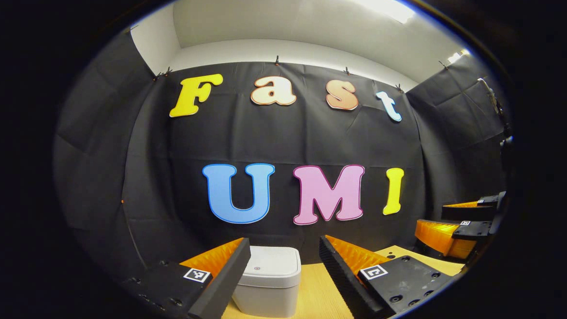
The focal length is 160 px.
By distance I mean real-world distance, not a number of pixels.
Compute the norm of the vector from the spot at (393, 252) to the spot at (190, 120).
I'd say 147.2 centimeters.
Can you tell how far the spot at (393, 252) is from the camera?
Roughly 60.0 centimeters from the viewpoint.
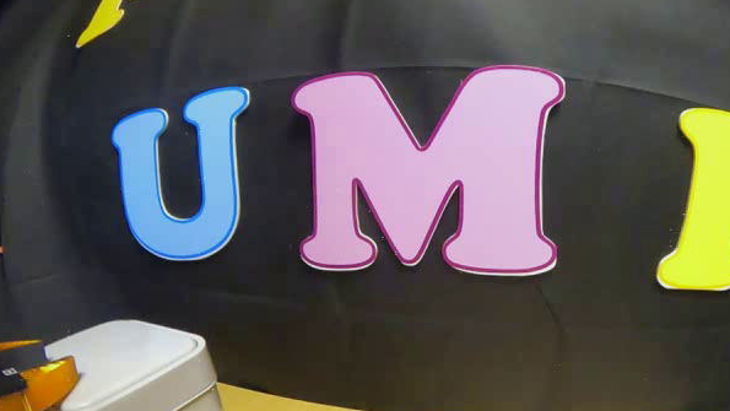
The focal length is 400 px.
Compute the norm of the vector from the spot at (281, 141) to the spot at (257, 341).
I'd say 44.0 centimeters.
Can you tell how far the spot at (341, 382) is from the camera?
Roughly 69.1 centimeters from the viewpoint.
